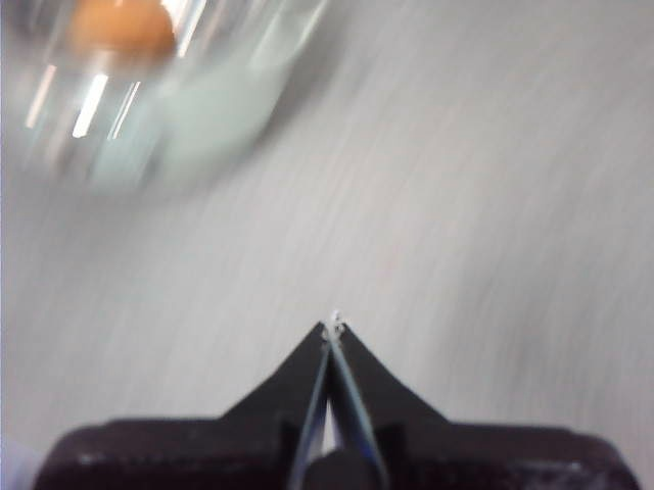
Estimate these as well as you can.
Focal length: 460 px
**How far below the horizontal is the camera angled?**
65 deg

